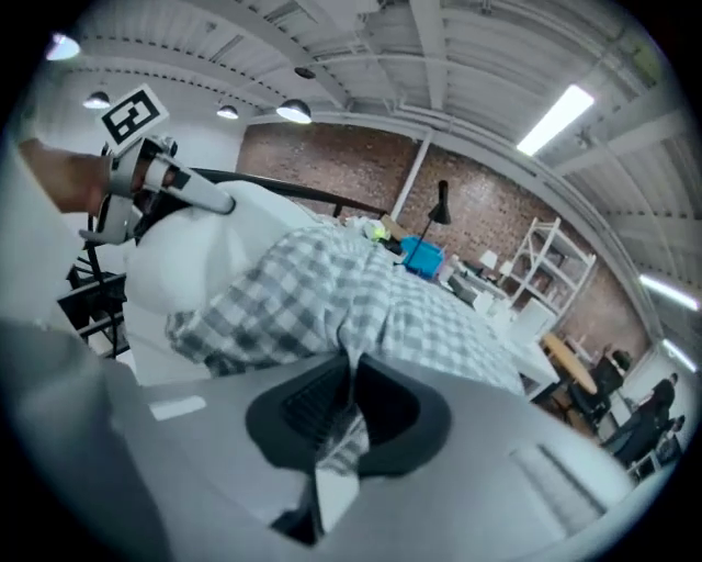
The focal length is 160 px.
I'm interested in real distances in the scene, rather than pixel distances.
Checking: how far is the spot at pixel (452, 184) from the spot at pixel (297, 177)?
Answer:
3.33 m.
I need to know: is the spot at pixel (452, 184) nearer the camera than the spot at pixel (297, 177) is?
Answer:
Yes.
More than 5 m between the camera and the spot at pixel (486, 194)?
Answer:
No.
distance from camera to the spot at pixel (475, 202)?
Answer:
2.17 m.
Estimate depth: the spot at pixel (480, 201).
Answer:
2.13 m.
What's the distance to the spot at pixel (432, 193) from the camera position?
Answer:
2.45 m.
